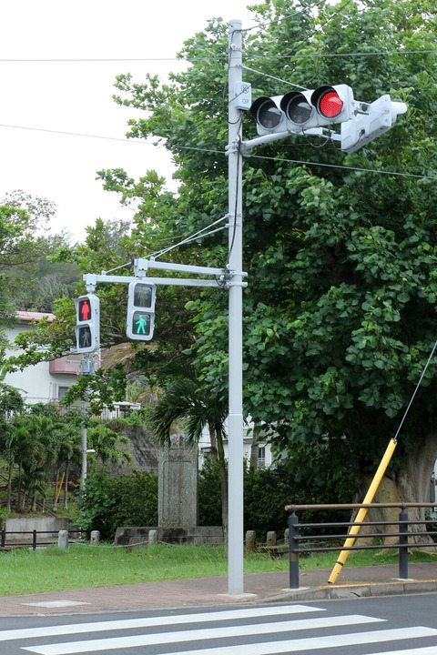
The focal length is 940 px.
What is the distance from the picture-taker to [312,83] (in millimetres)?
17062

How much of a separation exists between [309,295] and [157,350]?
7.76 metres

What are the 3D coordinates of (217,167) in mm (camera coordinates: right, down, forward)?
(-27, -3150, 18531)

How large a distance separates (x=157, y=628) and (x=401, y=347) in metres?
7.99

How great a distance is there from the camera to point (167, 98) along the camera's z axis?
26.2 m

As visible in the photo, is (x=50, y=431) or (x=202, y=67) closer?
(x=202, y=67)

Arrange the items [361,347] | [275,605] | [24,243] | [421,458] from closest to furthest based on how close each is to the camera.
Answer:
[275,605]
[361,347]
[421,458]
[24,243]

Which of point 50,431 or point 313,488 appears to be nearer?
point 313,488

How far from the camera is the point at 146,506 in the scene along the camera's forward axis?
2912 centimetres

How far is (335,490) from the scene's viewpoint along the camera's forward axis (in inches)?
938

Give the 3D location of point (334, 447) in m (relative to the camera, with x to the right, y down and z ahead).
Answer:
(2.42, 2.50, 19.59)

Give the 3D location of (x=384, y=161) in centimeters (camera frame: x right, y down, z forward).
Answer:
(307, -307, 1734)

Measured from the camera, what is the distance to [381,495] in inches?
744

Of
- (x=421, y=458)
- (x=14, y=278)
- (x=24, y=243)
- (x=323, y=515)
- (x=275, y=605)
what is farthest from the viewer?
(x=14, y=278)

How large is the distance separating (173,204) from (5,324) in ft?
74.9

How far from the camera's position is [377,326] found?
15.6 meters

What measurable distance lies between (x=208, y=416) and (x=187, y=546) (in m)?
4.33

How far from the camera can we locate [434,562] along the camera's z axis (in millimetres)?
17250

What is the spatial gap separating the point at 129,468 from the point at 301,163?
34239mm

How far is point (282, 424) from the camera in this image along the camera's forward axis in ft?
63.4

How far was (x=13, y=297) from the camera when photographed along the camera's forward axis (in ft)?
141

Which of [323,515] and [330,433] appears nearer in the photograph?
[330,433]

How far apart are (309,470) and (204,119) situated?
7832 millimetres
